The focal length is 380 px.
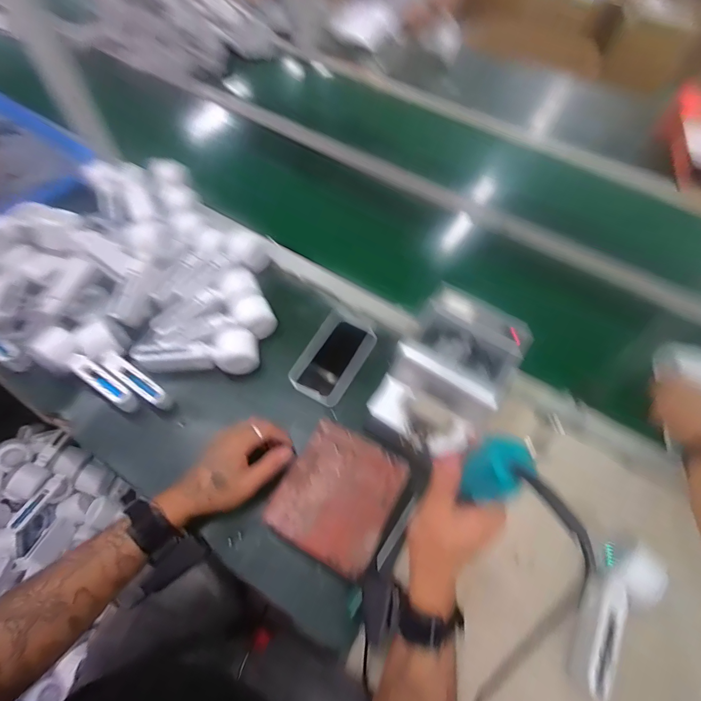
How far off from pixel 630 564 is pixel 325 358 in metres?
0.444

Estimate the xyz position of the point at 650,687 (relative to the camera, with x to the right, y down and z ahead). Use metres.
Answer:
(0.320, 0.360, 0.409)

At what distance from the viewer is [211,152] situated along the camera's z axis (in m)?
1.145

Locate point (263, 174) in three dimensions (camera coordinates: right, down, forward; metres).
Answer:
(-0.276, -0.561, 1.224)

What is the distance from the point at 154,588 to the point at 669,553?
1.962 feet

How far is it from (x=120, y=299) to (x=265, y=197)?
2.730 feet

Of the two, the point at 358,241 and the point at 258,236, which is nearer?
the point at 258,236

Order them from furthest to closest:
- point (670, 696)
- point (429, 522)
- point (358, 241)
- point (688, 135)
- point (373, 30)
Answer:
point (358, 241) → point (373, 30) → point (688, 135) → point (670, 696) → point (429, 522)

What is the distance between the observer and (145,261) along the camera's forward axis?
582mm

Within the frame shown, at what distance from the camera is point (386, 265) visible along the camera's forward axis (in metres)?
1.540

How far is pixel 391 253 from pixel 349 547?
4.135 feet

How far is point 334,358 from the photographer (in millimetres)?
586

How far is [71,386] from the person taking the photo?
521mm

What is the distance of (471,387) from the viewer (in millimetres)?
425

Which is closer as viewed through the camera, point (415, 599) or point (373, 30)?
point (415, 599)

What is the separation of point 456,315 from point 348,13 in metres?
1.110

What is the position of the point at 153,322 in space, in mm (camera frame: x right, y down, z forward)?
(-285, -41, 557)

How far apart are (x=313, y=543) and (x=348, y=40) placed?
1.314m

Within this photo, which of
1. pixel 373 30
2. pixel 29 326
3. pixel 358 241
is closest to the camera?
pixel 29 326

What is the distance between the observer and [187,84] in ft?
3.298

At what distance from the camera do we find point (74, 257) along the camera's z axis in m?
0.577

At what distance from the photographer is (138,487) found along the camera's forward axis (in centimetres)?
49.7

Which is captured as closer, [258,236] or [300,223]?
[258,236]
